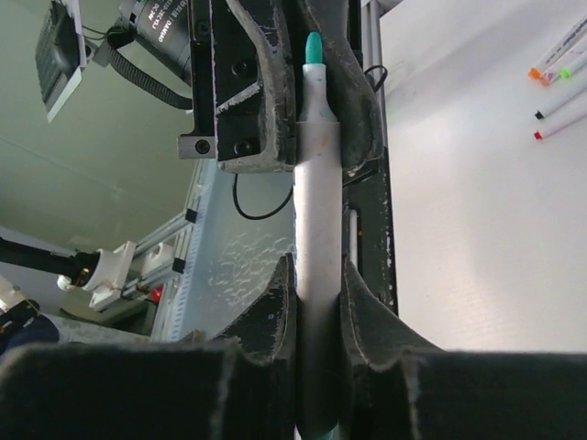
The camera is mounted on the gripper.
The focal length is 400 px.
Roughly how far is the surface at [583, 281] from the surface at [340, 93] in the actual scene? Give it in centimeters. 29.8 centimeters.
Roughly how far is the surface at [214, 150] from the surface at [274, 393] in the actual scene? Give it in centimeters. 13.2 centimeters.
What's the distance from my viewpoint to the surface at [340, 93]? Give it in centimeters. 9.9 centimeters.
